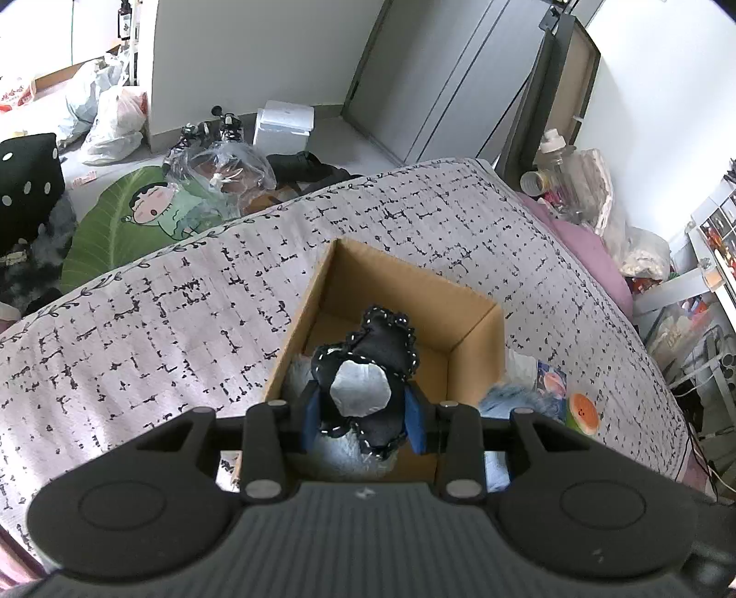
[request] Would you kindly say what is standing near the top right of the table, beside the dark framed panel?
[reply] It is a clear bottle with a white cap.
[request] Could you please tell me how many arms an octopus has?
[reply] Eight arms
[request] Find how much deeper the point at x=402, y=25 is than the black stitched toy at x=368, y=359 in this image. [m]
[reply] 0.876 m.
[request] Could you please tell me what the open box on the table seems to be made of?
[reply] Brown cardboard
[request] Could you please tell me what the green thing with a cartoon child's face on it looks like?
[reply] It looks like a leaf-shaped mat lying on the floor.
